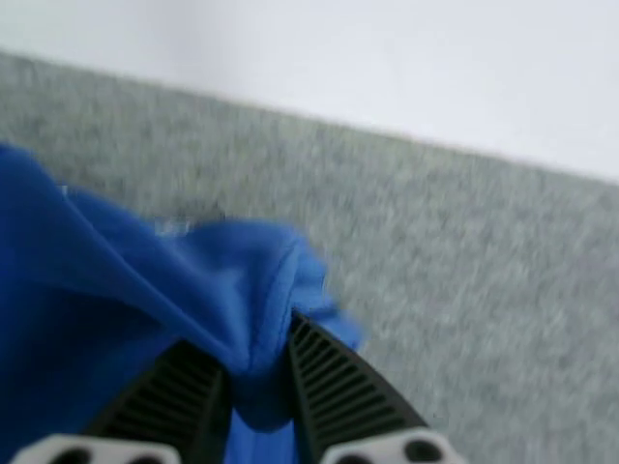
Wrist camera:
<question>How far off is the surface at <571, 119> from whoever took this picture in cm? Format: JSON</question>
<answer>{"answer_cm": 28.3}</answer>
<question>Where along the depth axis is the surface at <115, 134>, counting from the camera in cm? Format: JSON</question>
<answer>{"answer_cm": 28.1}</answer>
<question>Nearer to camera: the surface at <598, 187>, or the surface at <460, 283>? Format: JSON</question>
<answer>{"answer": "surface at <460, 283>"}</answer>
<question>Which is farther out, the surface at <406, 375> or the surface at <298, 191>? Format: JSON</question>
<answer>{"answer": "surface at <298, 191>"}</answer>
<question>What's the as-the-crow-flies distance from the surface at <571, 119> to the surface at <305, 101> in cm? Format: JSON</question>
<answer>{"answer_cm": 17.3}</answer>
<question>Work out how far the surface at <305, 101> is from the camera's viewpoint. In cm, please. Format: JSON</question>
<answer>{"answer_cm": 30.7}</answer>
